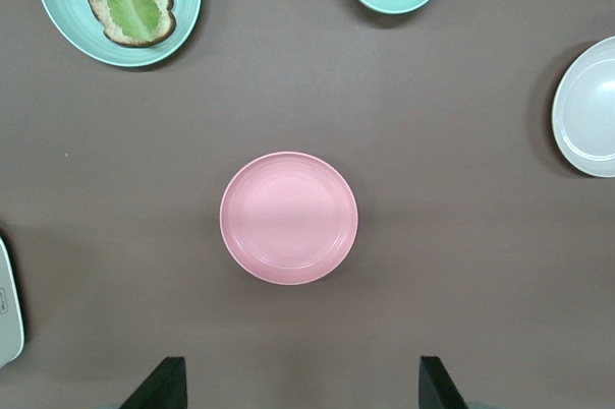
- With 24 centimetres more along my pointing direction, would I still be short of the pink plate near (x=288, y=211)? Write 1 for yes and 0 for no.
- 1
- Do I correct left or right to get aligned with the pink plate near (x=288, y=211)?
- left
